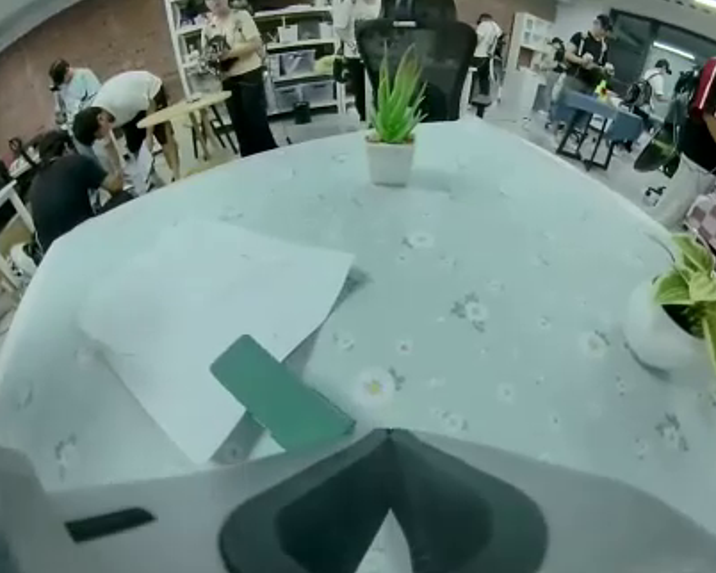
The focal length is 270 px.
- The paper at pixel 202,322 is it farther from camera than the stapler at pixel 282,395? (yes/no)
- yes
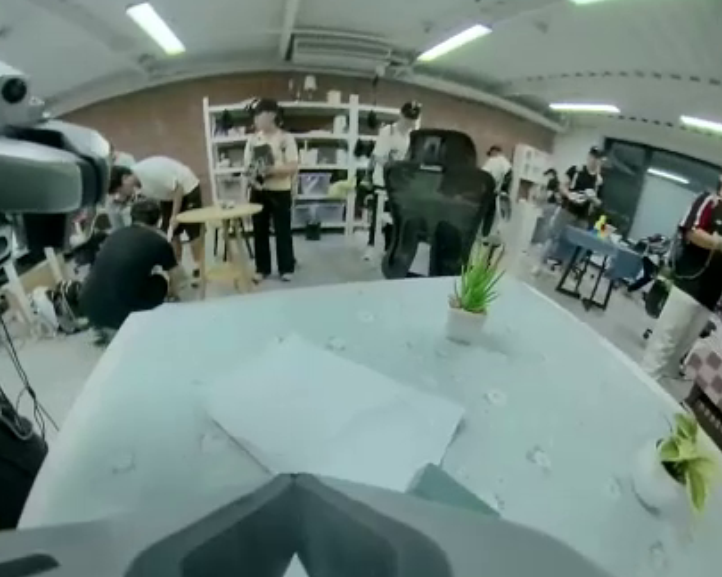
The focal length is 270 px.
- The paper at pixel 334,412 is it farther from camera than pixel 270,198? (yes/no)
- no
